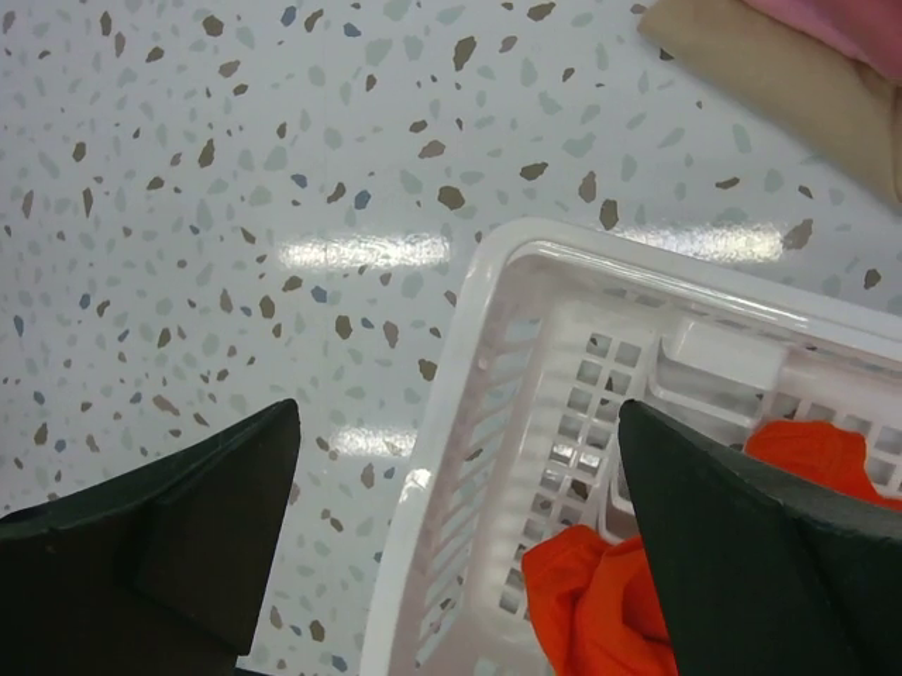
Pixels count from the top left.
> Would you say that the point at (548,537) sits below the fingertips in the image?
Yes.
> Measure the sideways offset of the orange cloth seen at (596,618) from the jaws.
From here, 73 mm right.
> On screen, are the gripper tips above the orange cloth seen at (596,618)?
Yes.
